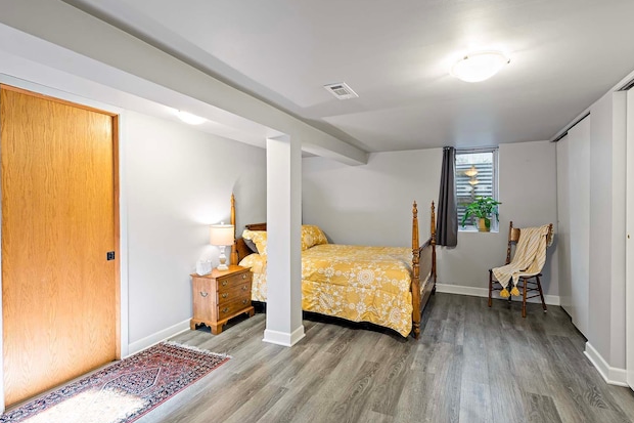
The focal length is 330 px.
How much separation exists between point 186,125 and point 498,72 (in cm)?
307

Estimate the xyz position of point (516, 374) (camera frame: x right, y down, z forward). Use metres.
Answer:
(1.61, 1.31, 2.64)

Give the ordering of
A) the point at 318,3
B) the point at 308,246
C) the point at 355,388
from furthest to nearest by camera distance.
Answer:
the point at 308,246, the point at 355,388, the point at 318,3

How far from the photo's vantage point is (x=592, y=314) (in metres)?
2.86

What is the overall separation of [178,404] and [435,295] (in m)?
3.83

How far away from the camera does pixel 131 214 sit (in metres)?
3.09

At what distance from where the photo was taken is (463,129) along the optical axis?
3800 mm

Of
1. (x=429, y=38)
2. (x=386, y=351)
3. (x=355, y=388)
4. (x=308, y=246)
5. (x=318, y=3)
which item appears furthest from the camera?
(x=308, y=246)

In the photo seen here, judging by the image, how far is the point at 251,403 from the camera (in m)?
2.32

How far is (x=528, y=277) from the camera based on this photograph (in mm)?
3999

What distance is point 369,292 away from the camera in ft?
11.6

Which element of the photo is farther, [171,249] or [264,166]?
[264,166]

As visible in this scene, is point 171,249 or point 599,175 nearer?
point 599,175

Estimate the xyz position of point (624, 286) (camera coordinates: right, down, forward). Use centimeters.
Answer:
(228, 55, 243)

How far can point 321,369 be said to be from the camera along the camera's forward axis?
2.78 metres

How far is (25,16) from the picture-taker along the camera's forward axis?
51.5 inches

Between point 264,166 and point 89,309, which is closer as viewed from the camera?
point 89,309

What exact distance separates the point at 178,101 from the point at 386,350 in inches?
108

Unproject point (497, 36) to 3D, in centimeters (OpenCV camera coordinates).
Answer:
(92, -89, 167)

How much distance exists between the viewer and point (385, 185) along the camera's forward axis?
542 centimetres

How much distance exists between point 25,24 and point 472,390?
10.8 ft

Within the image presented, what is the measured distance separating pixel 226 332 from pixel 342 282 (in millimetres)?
1368

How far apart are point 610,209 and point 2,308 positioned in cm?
443
